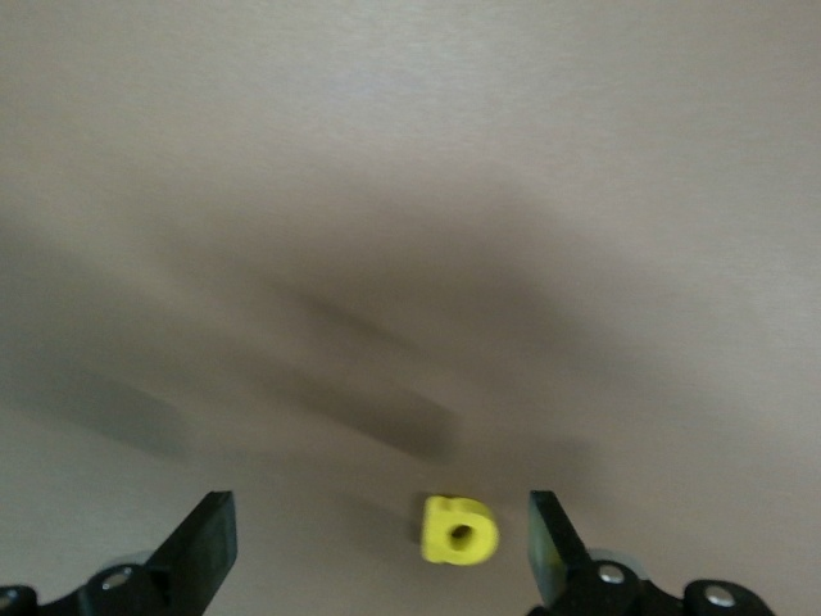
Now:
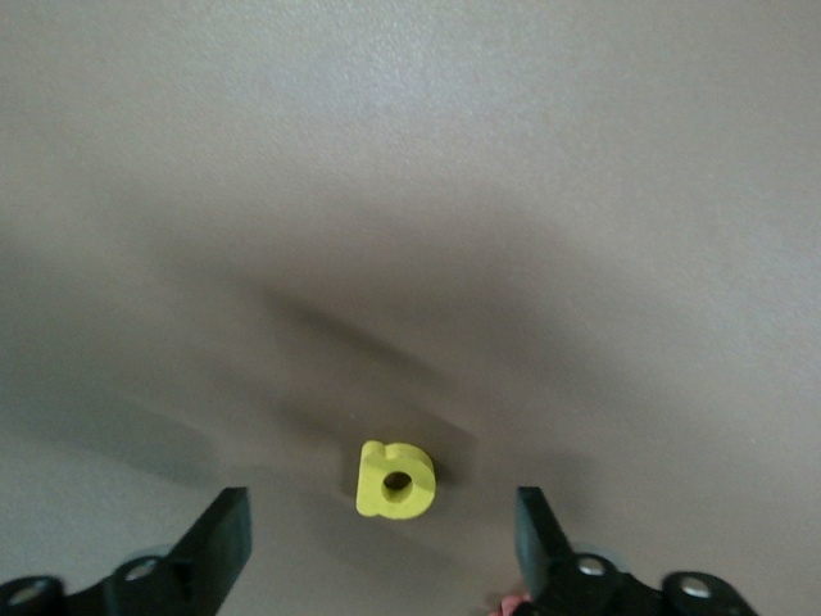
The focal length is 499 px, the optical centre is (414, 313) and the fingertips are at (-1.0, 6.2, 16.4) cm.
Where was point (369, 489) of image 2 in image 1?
[434, 539]
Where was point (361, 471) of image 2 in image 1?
[426, 522]
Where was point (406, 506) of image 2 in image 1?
[468, 553]
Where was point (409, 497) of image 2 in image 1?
[471, 545]
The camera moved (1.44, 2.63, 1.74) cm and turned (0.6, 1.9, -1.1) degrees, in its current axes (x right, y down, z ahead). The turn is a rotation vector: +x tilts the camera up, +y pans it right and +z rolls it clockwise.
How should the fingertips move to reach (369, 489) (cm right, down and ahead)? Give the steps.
In image 1: (434, 539)
Lens distortion: small
With the camera's turn undone = (434, 539) rotated by (-0.6, -1.9, 1.1) degrees = (413, 545)
Disparity in y = 545 - 489 = 56 px
Pixels from centre = 545 - 313 = 232 px
Depth = (focal length · move down - pixels from centre · move ahead) / disparity = (499 · 2.63 - 232 · 1.74) / 56 = (1312.37 - 403.68) / 56 = 908.69 / 56 = 16.2 cm
Right of the camera = (x - centre x) · depth / focal length = (369 - 414) · 16.2 / 499 = -1.5 cm
Down from the camera = (y - centre y) · depth / focal length = (489 - 313) · 16.2 / 499 = 5.7 cm
Offset = (right, down, depth) - fingertips = (-1.5, 5.7, 16.2) - (-1.0, 6.2, 16.4) = (-0.5, -0.5, -0.2) cm
Is that point where the fingertips would close? yes
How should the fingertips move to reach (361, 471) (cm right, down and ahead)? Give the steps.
In image 1: (426, 522)
Lens distortion: small
With the camera's turn undone = (426, 522) rotated by (-0.6, -1.9, 1.1) degrees = (405, 528)
Disparity in y = 528 - 471 = 57 px
Pixels from centre = 528 - 313 = 215 px
Depth = (focal length · move down - pixels from centre · move ahead) / disparity = (499 · 2.63 - 215 · 1.74) / 57 = (1312.37 - 374.1) / 57 = 938.27 / 57 = 16.5 cm
Right of the camera = (x - centre x) · depth / focal length = (361 - 414) · 16.5 / 499 = -1.8 cm
Down from the camera = (y - centre y) · depth / focal length = (471 - 313) · 16.5 / 499 = 5.2 cm
Offset = (right, down, depth) - fingertips = (-1.8, 5.2, 16.5) - (-1.0, 6.2, 16.4) = (-0.8, -1.0, 0.1) cm
Is that point where the fingertips would close? maybe
